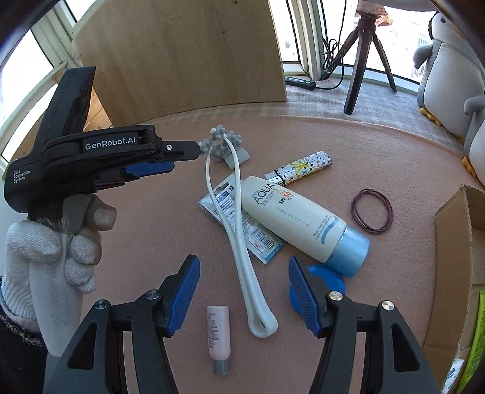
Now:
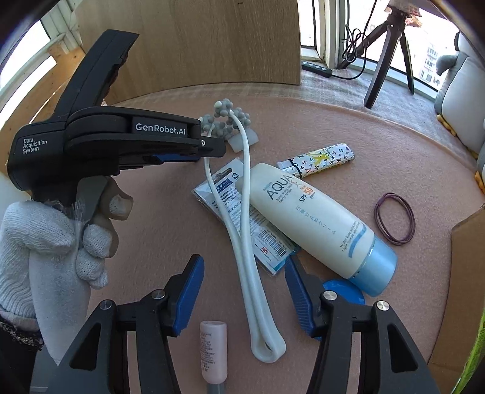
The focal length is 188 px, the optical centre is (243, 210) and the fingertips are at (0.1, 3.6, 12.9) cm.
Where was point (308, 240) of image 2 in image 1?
[288, 233]
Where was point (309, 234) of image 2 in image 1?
[287, 228]
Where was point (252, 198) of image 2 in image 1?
[243, 204]
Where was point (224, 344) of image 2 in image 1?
[227, 323]
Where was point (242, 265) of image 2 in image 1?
[239, 260]
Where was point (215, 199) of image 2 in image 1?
[216, 208]
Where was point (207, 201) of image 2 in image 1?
[210, 210]
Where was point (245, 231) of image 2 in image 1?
[239, 231]
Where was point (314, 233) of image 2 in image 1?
[291, 227]
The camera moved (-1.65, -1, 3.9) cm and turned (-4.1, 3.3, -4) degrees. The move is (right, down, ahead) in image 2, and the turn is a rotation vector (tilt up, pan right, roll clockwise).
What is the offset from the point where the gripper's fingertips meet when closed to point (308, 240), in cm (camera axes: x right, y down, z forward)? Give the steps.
Same point in image 1: (288, 233)
Lens distortion: small
Corrected for the turn = (288, 233) rotated by (4.1, -3.3, 4) degrees = (275, 222)
Shift in x = 275 − 308 = -33 px
Pixels from centre = 275 − 243 = 32 px
Depth = (focal length × move right − pixels from centre × move ahead) ÷ shift = (188 × (-1.65) − 32 × 3.9) ÷ (-33) = (-310.2 − 124.8) ÷ (-33) = -435 ÷ (-33) = 13.2 cm
Right of the camera ≈ 4.8 cm
Down from the camera ≈ 2.2 cm
Offset = (right, down, depth) − fingertips = (4.8, 2.2, 13.2) − (0.1, 3.6, 12.9) = (4.7, -1.4, 0.3) cm
If I closed now, would that point be between the fingertips? maybe
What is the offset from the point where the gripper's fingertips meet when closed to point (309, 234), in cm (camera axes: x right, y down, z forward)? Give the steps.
Same point in image 1: (287, 228)
Lens distortion: small
Corrected for the turn = (287, 228) rotated by (4.1, -3.3, 4) degrees = (275, 217)
Shift in x = 275 − 309 = -34 px
Pixels from centre = 275 − 243 = 32 px
Depth = (focal length × move right − pixels from centre × move ahead) ÷ shift = (188 × (-1.65) − 32 × 3.9) ÷ (-34) = (-310.2 − 124.8) ÷ (-34) = -435 ÷ (-34) = 12.8 cm
Right of the camera ≈ 4.7 cm
Down from the camera ≈ 1.7 cm
Offset = (right, down, depth) − fingertips = (4.7, 1.7, 12.8) − (0.1, 3.6, 12.9) = (4.6, -1.9, -0.1) cm
If I closed now, would that point be between the fingertips? no
